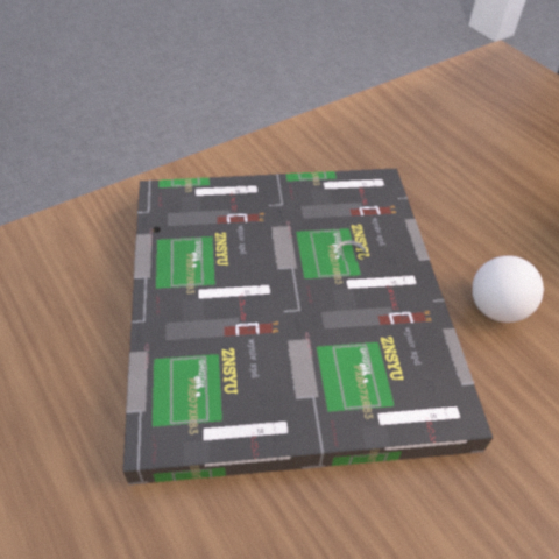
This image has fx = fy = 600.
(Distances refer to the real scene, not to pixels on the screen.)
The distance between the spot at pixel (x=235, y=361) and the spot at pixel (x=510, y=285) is 6.4 in.
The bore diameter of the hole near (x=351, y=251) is 0.7 in.
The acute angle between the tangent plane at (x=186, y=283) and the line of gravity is 90 deg.
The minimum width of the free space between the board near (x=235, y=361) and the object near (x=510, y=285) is 0.8 in.
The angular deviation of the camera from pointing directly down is 40 deg.
